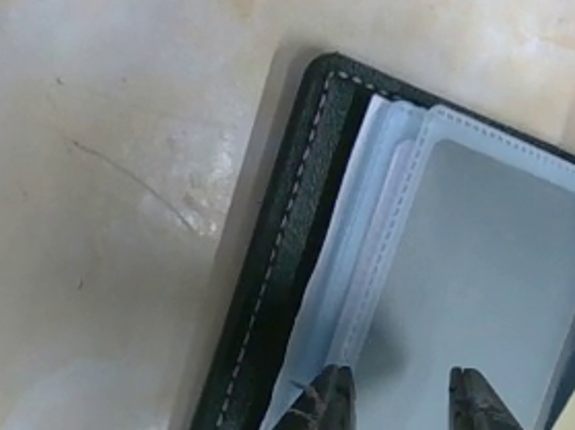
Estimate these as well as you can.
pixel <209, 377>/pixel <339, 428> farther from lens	Pixel <209, 377>.
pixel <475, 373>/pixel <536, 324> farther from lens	Pixel <536, 324>.
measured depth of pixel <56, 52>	13.4 cm.
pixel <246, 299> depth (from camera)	14.9 cm.
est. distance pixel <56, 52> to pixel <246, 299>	4.8 cm.
